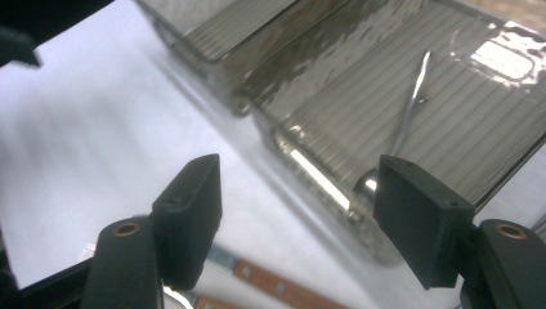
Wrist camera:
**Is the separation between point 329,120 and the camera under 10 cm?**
nope

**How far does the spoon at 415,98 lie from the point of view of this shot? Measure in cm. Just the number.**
24.9

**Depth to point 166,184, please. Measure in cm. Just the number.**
25.5

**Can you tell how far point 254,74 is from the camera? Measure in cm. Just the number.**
19.5

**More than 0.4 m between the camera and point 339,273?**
nope

